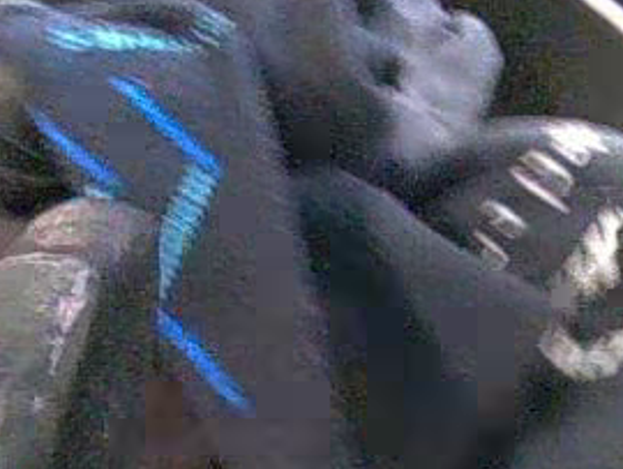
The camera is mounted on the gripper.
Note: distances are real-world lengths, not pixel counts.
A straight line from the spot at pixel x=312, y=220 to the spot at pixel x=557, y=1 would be 22 centimetres long.
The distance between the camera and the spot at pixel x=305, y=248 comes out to 17 centimetres.
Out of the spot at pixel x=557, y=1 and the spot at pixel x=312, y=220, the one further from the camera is the spot at pixel x=557, y=1.
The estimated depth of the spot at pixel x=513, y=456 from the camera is 17 centimetres.
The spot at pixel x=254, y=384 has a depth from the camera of 14 centimetres.
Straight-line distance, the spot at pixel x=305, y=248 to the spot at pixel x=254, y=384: 4 centimetres.
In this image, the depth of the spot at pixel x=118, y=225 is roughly 9 centimetres.
